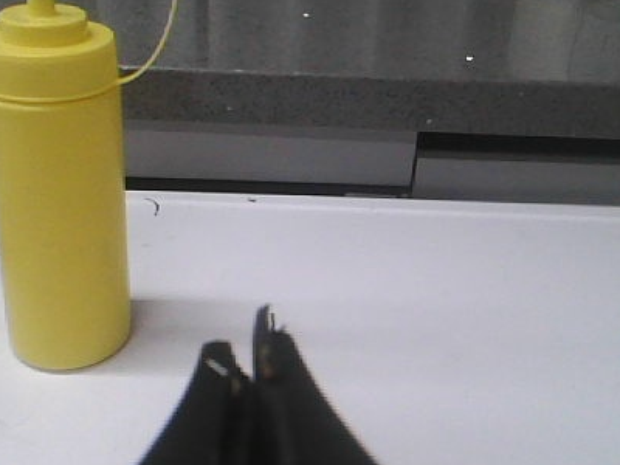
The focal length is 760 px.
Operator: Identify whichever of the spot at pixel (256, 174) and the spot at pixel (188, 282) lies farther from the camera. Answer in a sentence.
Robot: The spot at pixel (256, 174) is the more distant one.
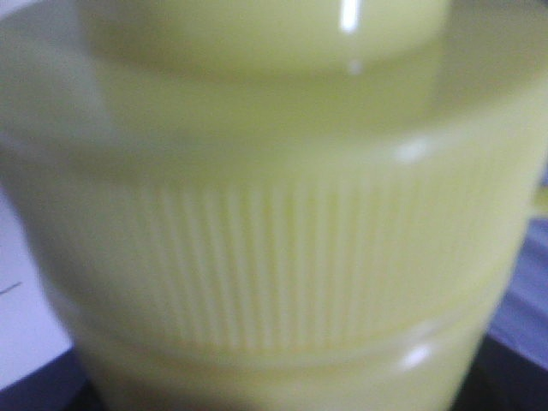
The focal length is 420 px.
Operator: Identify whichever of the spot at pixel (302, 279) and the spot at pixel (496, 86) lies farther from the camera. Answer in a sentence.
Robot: The spot at pixel (496, 86) is the more distant one.
